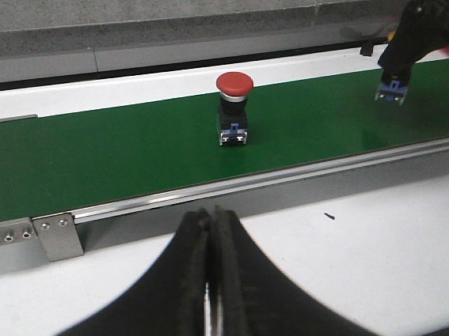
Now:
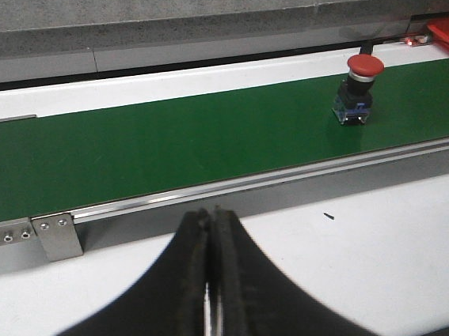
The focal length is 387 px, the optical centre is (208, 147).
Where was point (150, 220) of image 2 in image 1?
[150, 220]
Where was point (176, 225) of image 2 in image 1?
[176, 225]
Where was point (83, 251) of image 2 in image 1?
[84, 251]
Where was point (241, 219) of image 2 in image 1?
[242, 219]
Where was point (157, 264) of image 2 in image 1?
on the gripper
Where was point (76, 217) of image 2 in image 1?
[77, 216]
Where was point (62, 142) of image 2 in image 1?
[63, 142]
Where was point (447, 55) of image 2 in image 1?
[447, 55]
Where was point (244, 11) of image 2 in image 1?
[244, 11]
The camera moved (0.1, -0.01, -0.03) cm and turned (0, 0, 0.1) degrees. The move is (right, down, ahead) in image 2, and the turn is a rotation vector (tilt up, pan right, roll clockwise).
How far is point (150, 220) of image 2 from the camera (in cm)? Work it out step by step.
Same point in image 1: (150, 220)
Lens distortion: small
Corrected for the turn = (150, 220) rotated by (0, 0, -0.1) degrees = (150, 220)
Parallax in x = 150 - 150 = 0 px, too small to triangulate
Estimated depth ~ 43.6 cm
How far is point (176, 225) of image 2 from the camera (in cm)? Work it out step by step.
Same point in image 1: (176, 225)
Lens distortion: small
Corrected for the turn = (176, 225) rotated by (0, 0, -0.1) degrees = (176, 225)
Parallax in x = 176 - 176 = 0 px, too small to triangulate
Estimated depth ~ 43.2 cm
